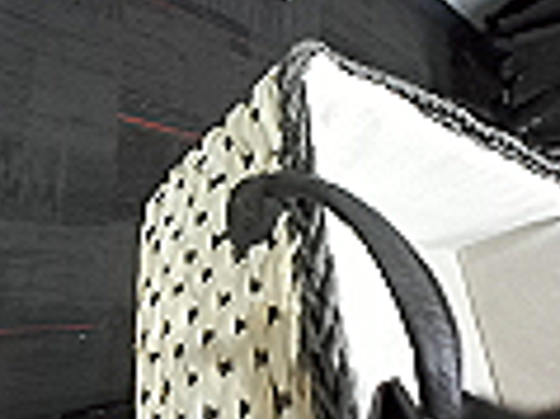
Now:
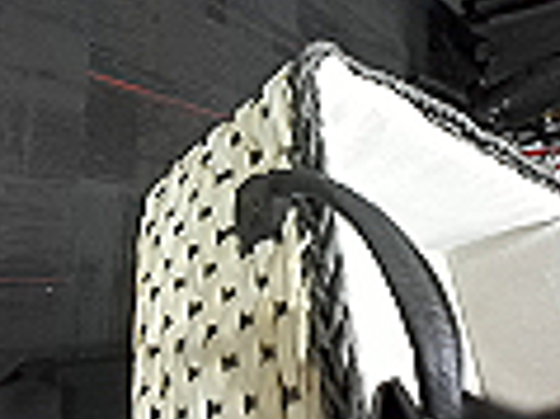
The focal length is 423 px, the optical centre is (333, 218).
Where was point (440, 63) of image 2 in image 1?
[464, 81]
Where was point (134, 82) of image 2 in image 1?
[162, 121]
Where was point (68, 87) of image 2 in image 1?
[98, 131]
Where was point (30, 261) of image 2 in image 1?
[64, 308]
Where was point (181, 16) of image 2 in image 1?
[206, 52]
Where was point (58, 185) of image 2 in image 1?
[90, 230]
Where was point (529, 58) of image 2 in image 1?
[558, 75]
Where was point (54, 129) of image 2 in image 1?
[85, 174]
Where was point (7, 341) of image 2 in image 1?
[42, 391]
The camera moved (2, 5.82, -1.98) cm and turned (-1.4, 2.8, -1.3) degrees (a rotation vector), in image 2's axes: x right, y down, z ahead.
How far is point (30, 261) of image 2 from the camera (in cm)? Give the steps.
Same point in image 1: (64, 308)
Lens distortion: small
With the camera's turn undone = (64, 308) rotated by (1.4, -2.8, 1.3) degrees = (33, 294)
Disparity in y = 294 − 261 = 33 px
Pixels from centre = 294 − 218 = 76 px
Depth = (focal length × move down − pixels from centre × move ahead) ÷ disparity = (423 × 5.82 − 76 × (-1.98)) ÷ 33 = (2461.86 − (-150.48)) ÷ 33 = 2612.34 ÷ 33 = 79.2 cm
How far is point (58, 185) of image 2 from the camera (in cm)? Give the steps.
Same point in image 1: (90, 230)
Lens distortion: small
With the camera's turn undone = (90, 230) rotated by (1.4, -2.8, 1.3) degrees = (62, 214)
Disparity in y = 214 − 185 = 29 px
Pixels from centre = 214 − 218 = -4 px
Depth = (focal length × move down − pixels from centre × move ahead) ÷ disparity = (423 × 5.82 − (-4) × (-1.98)) ÷ 29 = (2461.86 − 7.92) ÷ 29 = 2453.94 ÷ 29 = 84.6 cm
